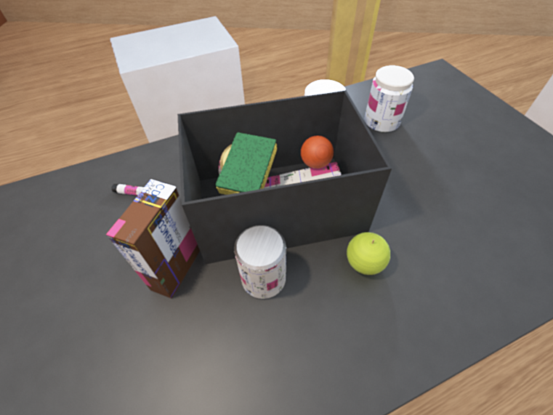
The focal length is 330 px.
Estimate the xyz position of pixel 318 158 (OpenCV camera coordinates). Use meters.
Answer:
(0.071, -0.084, 0.562)

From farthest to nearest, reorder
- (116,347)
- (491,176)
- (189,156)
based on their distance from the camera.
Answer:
(491,176) → (189,156) → (116,347)

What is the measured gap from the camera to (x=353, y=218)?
565 millimetres

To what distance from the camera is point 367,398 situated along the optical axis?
45.5 cm

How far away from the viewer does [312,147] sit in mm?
561

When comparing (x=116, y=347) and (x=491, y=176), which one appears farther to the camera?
(x=491, y=176)

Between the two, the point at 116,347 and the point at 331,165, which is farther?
the point at 331,165

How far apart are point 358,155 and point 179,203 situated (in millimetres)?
313

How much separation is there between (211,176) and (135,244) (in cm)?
30.5

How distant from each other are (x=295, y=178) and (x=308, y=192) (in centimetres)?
11.4

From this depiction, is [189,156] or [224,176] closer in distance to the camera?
[224,176]

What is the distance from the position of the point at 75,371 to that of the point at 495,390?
4.748 ft

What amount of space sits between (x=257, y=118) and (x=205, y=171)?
0.528ft

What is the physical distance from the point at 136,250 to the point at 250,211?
0.528 ft

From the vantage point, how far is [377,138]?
76.8 cm

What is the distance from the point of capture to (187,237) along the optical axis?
53.6 cm

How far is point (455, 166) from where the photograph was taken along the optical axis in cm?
71.0

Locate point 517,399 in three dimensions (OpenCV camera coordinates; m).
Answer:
(0.905, 0.718, 1.251)

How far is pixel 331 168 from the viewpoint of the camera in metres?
0.586

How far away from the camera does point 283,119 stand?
0.616m

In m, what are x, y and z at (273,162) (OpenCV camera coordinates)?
(-0.006, -0.095, 0.699)

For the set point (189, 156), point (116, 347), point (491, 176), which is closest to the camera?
point (116, 347)

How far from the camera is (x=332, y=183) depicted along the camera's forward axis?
0.477m
